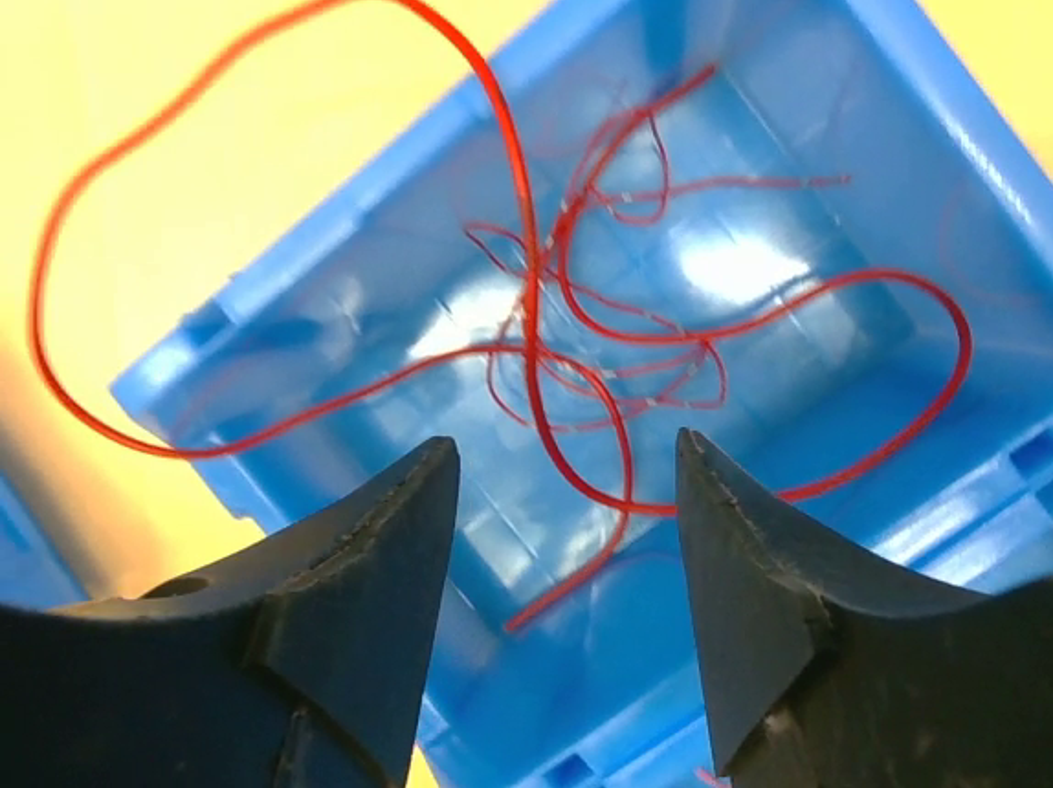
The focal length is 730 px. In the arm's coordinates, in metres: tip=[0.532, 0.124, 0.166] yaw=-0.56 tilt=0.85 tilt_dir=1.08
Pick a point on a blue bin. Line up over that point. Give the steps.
Blue bin: pixel (1041, 475)
Where the gripper would land: (604, 396)
Offset right in the picture ≈ 0.105 m
Offset up in the picture ≈ -0.010 m
Picture right, in the arm's axes = (cos(yaw), sin(yaw)) = (cos(-0.56), sin(-0.56)) = (0.847, -0.531)
Picture up, in the arm's axes = (-sin(yaw), cos(yaw)) = (0.531, 0.847)
Move = offset right · picture right + offset up · picture up = 0.105 · (0.847, -0.531) + (-0.010) · (0.531, 0.847) = (0.084, -0.064) m
New position = tip + move = (0.532, 0.124) + (0.084, -0.064) = (0.616, 0.060) m
Length of the move = √(0.084² + (-0.064)²) = 0.106 m
Lined up to begin with (within 0.02 m)? 0.106 ≥ 0.02, so no
